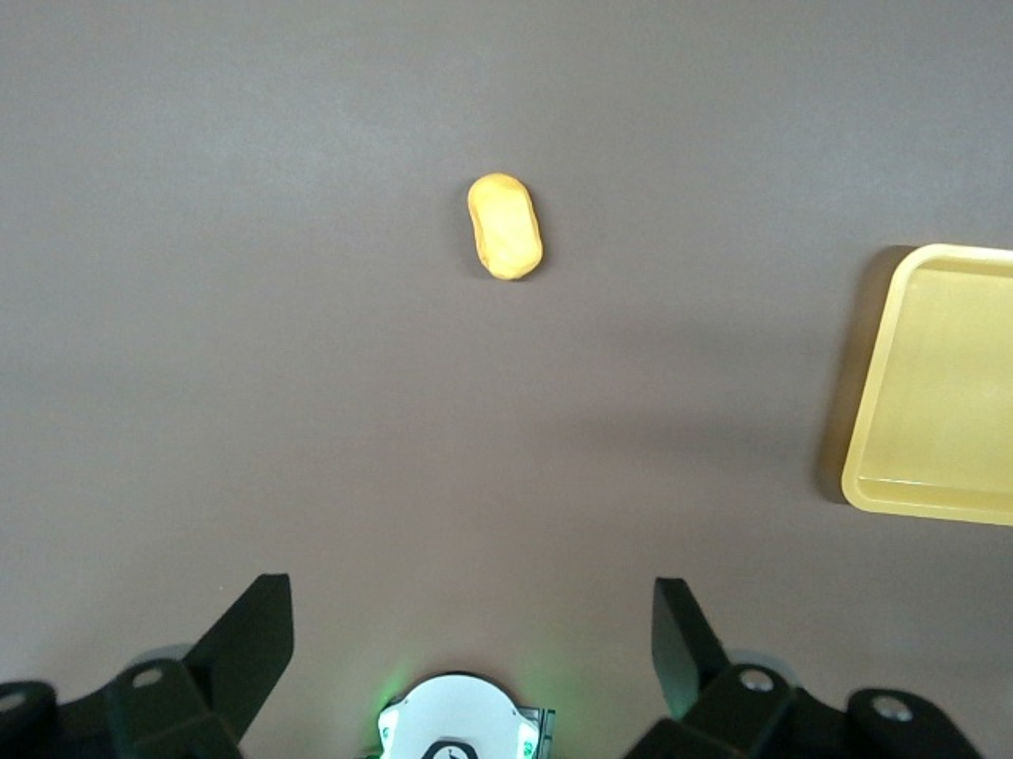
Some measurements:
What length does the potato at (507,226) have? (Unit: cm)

I'd say 9.3 centimetres.

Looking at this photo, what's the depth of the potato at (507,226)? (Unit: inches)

Estimated at 20.6 inches.

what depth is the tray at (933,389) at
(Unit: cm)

58.5 centimetres, roughly.

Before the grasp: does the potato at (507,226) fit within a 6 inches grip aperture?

yes

